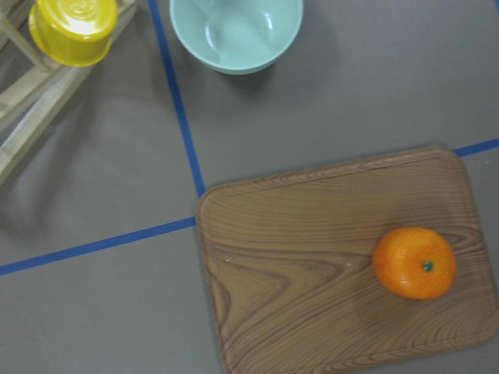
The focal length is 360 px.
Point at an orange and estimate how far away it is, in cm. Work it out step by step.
Location: (415, 262)
Edges: (415, 227), (415, 298)
Apparent span = 298 - 227 = 71 px
Real span ~ 7.1 cm
Depth = focal length * real span / apparent span = 360 * 7.1 / 71 = 36.0 cm
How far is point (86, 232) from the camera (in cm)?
40.9
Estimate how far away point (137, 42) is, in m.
0.427
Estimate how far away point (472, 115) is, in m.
0.401
